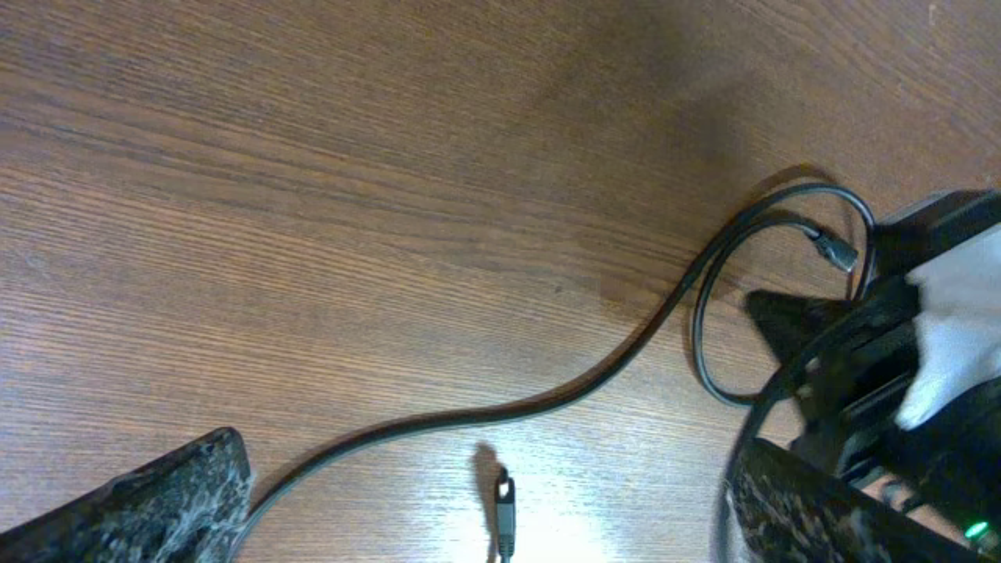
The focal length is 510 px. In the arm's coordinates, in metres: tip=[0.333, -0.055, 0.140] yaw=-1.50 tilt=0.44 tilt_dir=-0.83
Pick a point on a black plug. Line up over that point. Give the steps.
Black plug: pixel (839, 252)
Going straight down, the gripper lands at: (386, 295)
Gap right in the picture: about 0.288 m
Gap up in the picture: about 0.011 m
Picture right, in the arm's axes = (cos(yaw), sin(yaw)) = (cos(-1.50), sin(-1.50)) = (0.071, -0.997)
Picture up, in the arm's axes = (-sin(yaw), cos(yaw)) = (0.997, 0.071)
Move = gap right * picture right + gap up * picture up = 0.288 * (0.071, -0.997) + 0.011 * (0.997, 0.071) = (0.031, -0.286) m
Target = tip + move = (0.333, -0.055) + (0.031, -0.286) = (0.364, -0.341) m
Distance to move = sqrt(0.031^2 + (-0.286)^2) = 0.288 m
Lined up before moving (within 0.02 m)? 0.288 >= 0.02, so no
